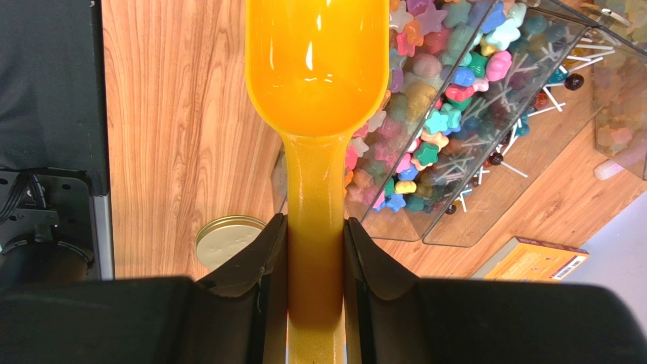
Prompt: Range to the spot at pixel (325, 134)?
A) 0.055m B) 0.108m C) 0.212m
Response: B

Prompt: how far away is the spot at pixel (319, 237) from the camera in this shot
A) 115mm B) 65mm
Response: A

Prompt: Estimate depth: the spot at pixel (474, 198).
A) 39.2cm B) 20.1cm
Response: A

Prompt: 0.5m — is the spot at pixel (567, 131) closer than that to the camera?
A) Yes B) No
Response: A

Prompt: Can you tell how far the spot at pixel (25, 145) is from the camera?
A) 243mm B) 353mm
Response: A

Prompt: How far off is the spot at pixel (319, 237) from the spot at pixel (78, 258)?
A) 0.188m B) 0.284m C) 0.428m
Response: B

